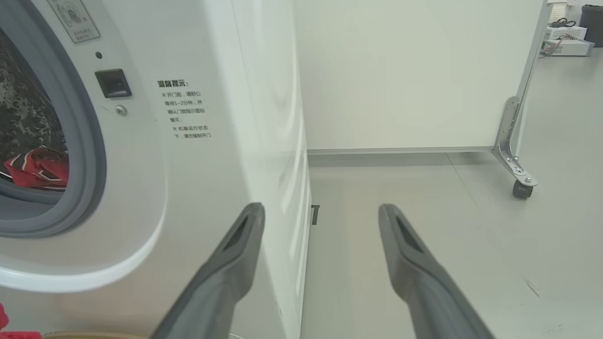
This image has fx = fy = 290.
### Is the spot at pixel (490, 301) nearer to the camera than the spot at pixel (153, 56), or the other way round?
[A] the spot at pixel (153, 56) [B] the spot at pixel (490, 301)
[A]

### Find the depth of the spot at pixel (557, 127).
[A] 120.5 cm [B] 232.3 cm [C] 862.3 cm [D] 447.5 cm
[A]

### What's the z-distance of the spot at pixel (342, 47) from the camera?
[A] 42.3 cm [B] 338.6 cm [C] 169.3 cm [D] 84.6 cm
[D]

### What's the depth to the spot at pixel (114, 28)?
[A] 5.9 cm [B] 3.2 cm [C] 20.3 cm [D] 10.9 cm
[C]

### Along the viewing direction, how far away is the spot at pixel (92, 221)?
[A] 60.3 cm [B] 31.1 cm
[B]

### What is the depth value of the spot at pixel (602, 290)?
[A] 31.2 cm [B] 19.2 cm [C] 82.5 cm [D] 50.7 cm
[D]

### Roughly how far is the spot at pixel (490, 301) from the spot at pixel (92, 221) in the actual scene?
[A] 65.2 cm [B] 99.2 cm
[A]

